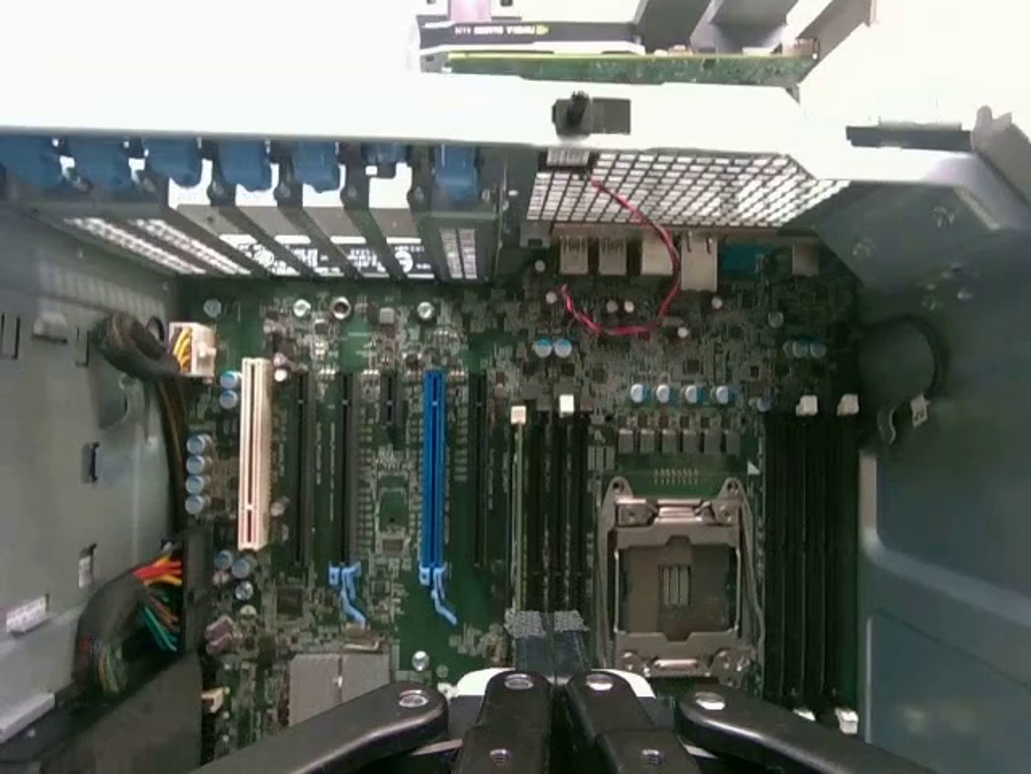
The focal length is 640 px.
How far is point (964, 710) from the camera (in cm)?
24.4
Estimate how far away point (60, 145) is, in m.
0.181
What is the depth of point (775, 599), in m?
0.305
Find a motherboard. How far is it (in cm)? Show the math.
Position in the image: (485, 476)
Endpoints: (197, 519), (766, 468)
Span in pixels = sqrt((766 - 197)**2 + (519 - 468)**2) = 571 px
Real span ~ 27.3 cm
Depth = focal length * real span / span in pixels = 640 * 27.3 / 571 = 30.6 cm
